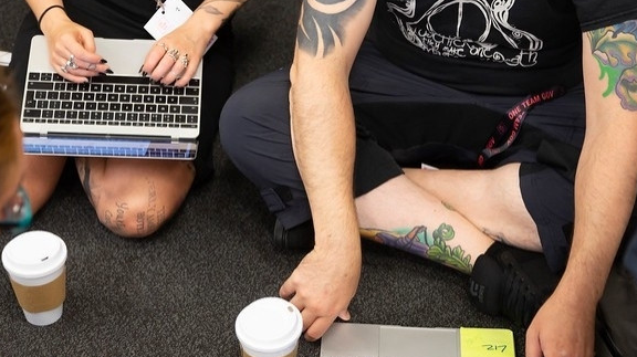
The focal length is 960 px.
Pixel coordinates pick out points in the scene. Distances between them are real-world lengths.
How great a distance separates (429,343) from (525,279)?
0.20m

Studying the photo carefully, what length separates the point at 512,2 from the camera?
1.62 meters

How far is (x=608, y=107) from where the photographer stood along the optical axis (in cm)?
150

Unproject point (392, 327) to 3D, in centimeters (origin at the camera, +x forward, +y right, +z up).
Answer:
(164, 13, -26)

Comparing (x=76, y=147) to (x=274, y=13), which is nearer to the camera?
(x=76, y=147)

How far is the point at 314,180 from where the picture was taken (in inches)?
62.5

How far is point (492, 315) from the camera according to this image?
1.70m

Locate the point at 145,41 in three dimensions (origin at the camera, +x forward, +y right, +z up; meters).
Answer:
(1.83, -0.33, 0.26)

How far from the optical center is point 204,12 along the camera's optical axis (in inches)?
73.8

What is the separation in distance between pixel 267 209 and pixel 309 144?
1.12 ft

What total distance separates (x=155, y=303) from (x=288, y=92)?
1.46 feet

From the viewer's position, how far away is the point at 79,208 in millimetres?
1885

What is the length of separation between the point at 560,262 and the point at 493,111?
30 cm

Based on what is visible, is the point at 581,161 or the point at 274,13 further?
the point at 274,13

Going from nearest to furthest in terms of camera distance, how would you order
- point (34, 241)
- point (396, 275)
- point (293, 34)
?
point (34, 241), point (396, 275), point (293, 34)

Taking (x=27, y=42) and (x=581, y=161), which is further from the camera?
(x=27, y=42)

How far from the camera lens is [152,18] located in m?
1.91

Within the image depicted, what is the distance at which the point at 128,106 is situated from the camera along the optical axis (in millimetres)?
1764

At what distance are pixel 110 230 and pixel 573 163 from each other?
34.0 inches

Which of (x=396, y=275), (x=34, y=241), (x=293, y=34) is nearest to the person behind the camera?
(x=34, y=241)

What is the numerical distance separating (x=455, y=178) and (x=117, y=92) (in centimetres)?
64

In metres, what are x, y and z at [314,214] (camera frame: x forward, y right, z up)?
(1.59, -0.01, -0.06)

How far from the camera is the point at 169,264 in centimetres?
178
